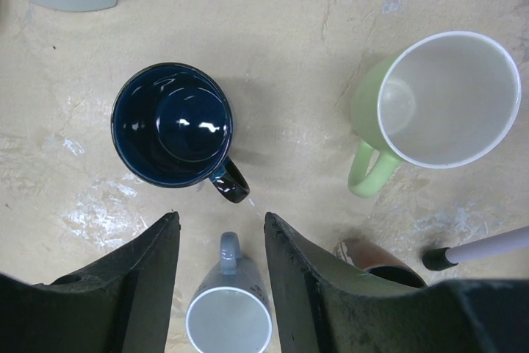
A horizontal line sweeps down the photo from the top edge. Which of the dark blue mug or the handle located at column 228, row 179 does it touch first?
the dark blue mug

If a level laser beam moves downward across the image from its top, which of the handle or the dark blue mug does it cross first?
the dark blue mug

